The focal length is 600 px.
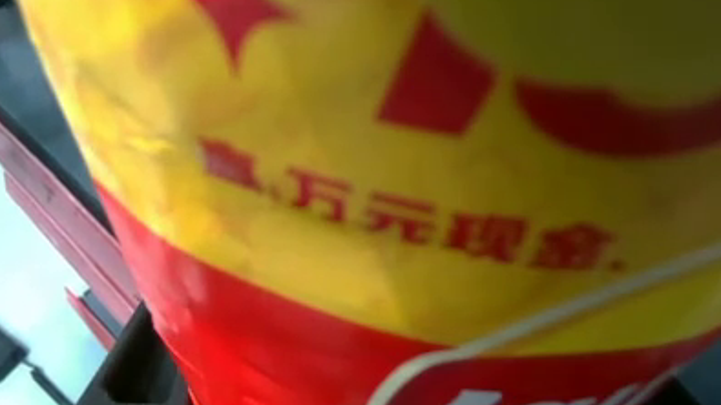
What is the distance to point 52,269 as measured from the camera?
1482mm

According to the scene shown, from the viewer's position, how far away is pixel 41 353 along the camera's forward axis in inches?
53.06

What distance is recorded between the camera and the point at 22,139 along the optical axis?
0.46m

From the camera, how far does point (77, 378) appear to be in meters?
1.30
